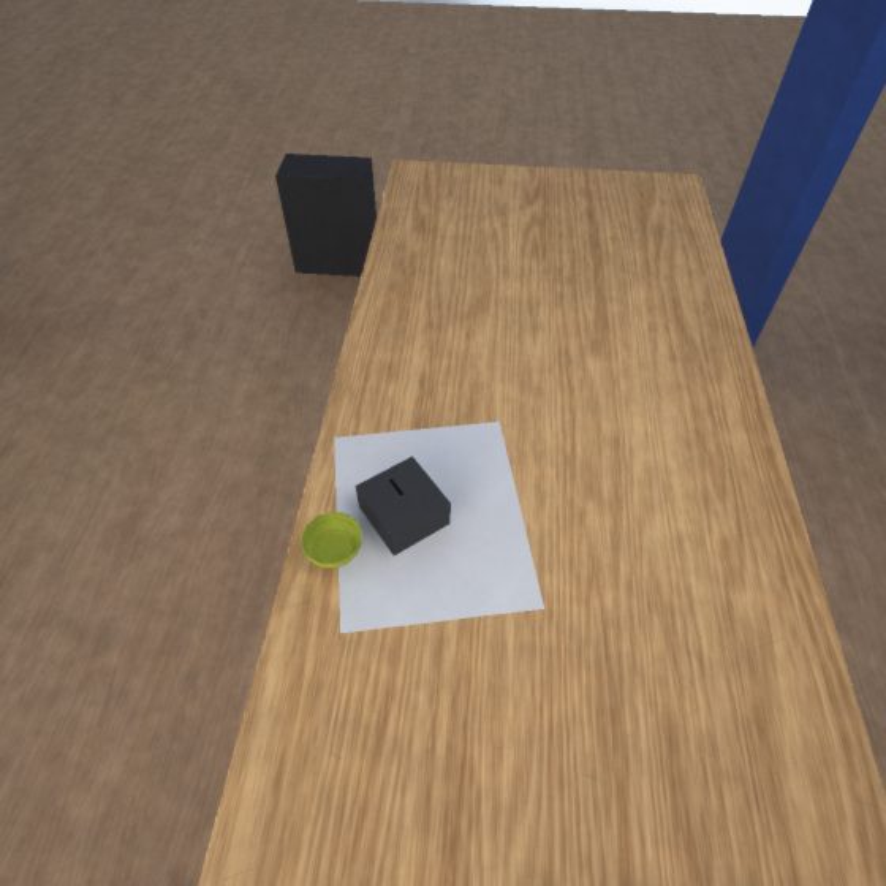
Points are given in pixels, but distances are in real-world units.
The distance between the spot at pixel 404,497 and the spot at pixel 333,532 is 12.0 cm.
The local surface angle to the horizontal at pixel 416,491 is 0 degrees.
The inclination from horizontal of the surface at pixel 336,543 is 1 degree.
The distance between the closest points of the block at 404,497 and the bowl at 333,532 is 2.4 cm.
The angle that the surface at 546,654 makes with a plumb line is 90 degrees.
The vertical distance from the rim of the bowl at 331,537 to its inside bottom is 3.4 cm.
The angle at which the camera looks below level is 51 degrees.
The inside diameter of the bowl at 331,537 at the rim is 8.3 cm.
